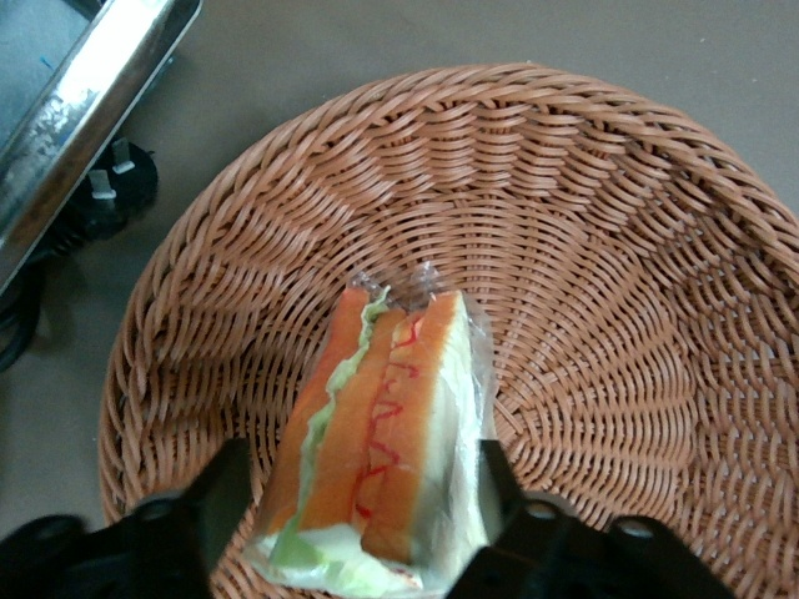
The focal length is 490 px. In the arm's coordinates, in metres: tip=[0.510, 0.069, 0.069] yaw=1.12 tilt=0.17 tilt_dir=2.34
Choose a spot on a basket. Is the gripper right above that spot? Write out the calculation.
Basket: pixel (599, 225)
Spot straight below the gripper: (366, 461)
Gap right in the picture ≈ 0.107 m
Gap up in the picture ≈ 0.089 m
Picture right, in the arm's axes = (cos(yaw), sin(yaw)) = (cos(1.12), sin(1.12)) = (0.436, 0.900)
Picture up, in the arm's axes = (-sin(yaw), cos(yaw)) = (-0.900, 0.436)
Move = gap right × picture right + gap up × picture up = 0.107 × (0.436, 0.900) + 0.089 × (-0.900, 0.436) = (-0.033, 0.135) m
Goal = tip + move = (0.510, 0.069) + (-0.033, 0.135) = (0.477, 0.204) m
Distance to move = √((-0.033)² + 0.135²) = 0.139 m
Lined up (within 0.02 m)? 0.139 ≥ 0.02, so no
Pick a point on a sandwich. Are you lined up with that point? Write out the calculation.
Sandwich: pixel (376, 437)
Spot straight below the gripper: (366, 461)
Gap right in the picture ≈ 0.003 m
Gap up in the picture ≈ 0.019 m
Picture right, in the arm's axes = (cos(yaw), sin(yaw)) = (cos(1.12), sin(1.12)) = (0.436, 0.900)
Picture up, in the arm's axes = (-sin(yaw), cos(yaw)) = (-0.900, 0.436)
Move = gap right × picture right + gap up × picture up = 0.003 × (0.436, 0.900) + 0.019 × (-0.900, 0.436) = (-0.016, 0.011) m
Goal = tip + move = (0.510, 0.069) + (-0.016, 0.011) = (0.494, 0.080) m
Distance to move = √((-0.016)² + 0.011²) = 0.019 m
Lined up (within 0.02 m)? 0.019 < 0.02, so yes
